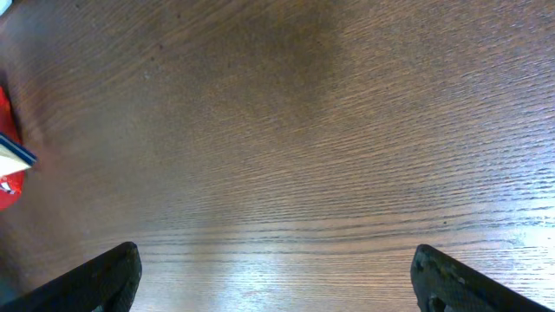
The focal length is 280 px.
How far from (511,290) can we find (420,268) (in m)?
0.03

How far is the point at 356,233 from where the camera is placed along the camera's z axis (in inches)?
7.41

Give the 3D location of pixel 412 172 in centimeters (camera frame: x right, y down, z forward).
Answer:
(7.9, 1.0, 16.1)

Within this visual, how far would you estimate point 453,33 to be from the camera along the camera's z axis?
133mm

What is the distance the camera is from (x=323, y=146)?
178 mm

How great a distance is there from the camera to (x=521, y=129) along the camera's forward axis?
0.439 ft

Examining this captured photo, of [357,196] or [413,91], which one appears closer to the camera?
[413,91]

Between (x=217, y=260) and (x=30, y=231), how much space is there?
1.096 ft

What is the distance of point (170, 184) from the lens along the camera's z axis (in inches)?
9.74

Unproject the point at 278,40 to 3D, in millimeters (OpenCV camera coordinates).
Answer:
(2, -69, 168)

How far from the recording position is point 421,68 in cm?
14.3

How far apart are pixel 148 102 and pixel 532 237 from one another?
0.27m

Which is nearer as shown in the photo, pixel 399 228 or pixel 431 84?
pixel 431 84

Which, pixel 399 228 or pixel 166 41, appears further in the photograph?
pixel 166 41

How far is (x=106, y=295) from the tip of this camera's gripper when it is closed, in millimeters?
50

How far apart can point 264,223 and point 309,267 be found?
4.8 centimetres

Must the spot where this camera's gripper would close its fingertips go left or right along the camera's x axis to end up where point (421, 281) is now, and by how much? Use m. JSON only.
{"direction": "right", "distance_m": 0.047}

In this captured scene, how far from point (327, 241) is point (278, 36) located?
140 millimetres

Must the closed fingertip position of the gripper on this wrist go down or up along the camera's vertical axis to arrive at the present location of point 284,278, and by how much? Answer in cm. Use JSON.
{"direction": "down", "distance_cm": 6.6}

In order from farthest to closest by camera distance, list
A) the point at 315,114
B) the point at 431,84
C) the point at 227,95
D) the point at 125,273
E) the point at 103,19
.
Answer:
the point at 103,19 > the point at 227,95 > the point at 315,114 > the point at 431,84 > the point at 125,273

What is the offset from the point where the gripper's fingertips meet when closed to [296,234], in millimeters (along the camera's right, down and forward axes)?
(16, 24, 114)

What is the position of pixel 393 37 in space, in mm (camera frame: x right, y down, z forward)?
(61, -60, 143)

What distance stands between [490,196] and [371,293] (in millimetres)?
103

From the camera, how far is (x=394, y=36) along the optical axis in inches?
5.64

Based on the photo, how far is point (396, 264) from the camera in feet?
0.60

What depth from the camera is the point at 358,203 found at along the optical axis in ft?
0.59

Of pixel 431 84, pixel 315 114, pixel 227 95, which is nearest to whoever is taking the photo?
pixel 431 84
